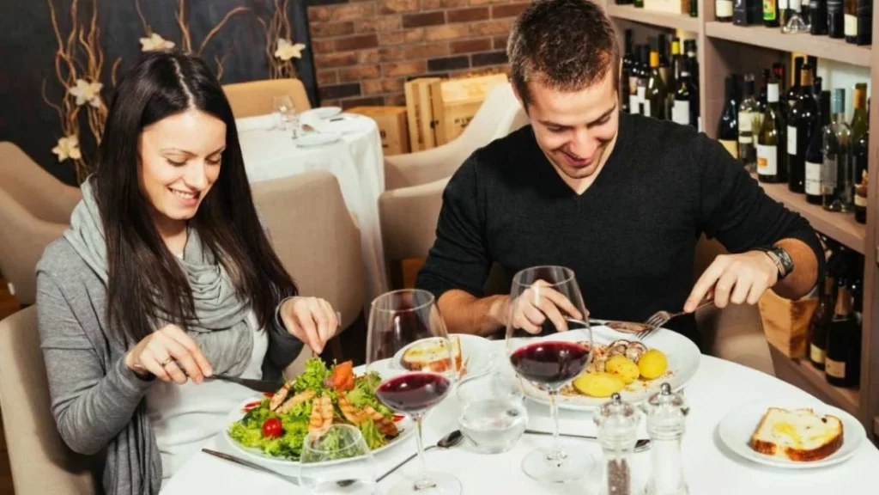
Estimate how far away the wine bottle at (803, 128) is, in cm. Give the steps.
Endpoints: (812, 69), (788, 189)
Physical span ≈ 32.2 cm
Span in pixels = sqrt((812 - 788)^2 + (189 - 69)^2) = 122 px
Focal length ≈ 1010 px
Distance = focal length * physical span / span in pixels = 1010 * 32.2 / 122 = 266.6 cm
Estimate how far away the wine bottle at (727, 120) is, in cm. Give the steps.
Endpoints: (731, 73), (730, 153)
Physical span ≈ 24.2 cm
Span in pixels = sqrt((731 - 730)^2 + (153 - 73)^2) = 80 px
Distance = focal length * physical span / span in pixels = 1010 * 24.2 / 80 = 305.5 cm
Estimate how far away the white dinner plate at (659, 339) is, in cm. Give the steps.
Endpoints: (519, 382), (699, 348)
Physical span ≈ 24.8 cm
Span in pixels = sqrt((699 - 519)^2 + (382 - 348)^2) = 183 px
Distance = focal length * physical span / span in pixels = 1010 * 24.8 / 183 = 136.9 cm
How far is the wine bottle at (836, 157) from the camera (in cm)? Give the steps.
Endpoints: (837, 88), (835, 212)
Physical span ≈ 31.0 cm
Span in pixels = sqrt((837 - 835)^2 + (212 - 88)^2) = 124 px
Distance = focal length * physical span / span in pixels = 1010 * 31.0 / 124 = 252.5 cm
